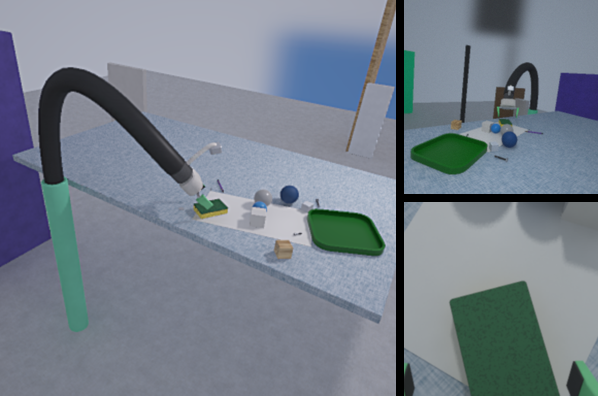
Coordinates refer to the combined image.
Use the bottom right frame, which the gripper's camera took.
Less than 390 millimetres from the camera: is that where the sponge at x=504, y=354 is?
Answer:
Yes.
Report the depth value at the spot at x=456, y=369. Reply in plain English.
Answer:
The depth is 203 millimetres.
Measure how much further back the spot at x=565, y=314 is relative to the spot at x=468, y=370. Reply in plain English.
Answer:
The spot at x=565, y=314 sits 38 millimetres further back.
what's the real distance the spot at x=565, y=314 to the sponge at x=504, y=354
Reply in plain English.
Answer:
Approximately 71 millimetres.
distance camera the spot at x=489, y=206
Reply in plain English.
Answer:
It's about 235 millimetres away.
